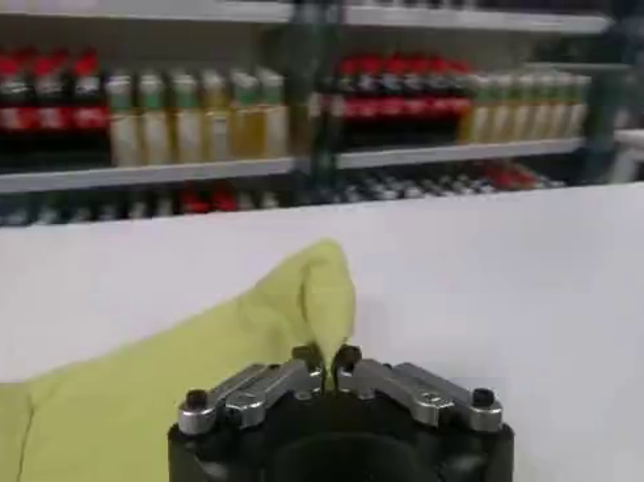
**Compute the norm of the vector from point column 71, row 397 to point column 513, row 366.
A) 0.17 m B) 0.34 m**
B

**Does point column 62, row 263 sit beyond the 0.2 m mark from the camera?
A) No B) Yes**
B

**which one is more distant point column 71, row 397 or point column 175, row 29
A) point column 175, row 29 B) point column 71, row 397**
A

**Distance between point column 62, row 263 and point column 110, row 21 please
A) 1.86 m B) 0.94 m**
B

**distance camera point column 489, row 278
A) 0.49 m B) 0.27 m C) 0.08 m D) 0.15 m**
A

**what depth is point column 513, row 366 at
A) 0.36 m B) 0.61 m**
A

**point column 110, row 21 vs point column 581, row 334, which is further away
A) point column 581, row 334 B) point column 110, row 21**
B

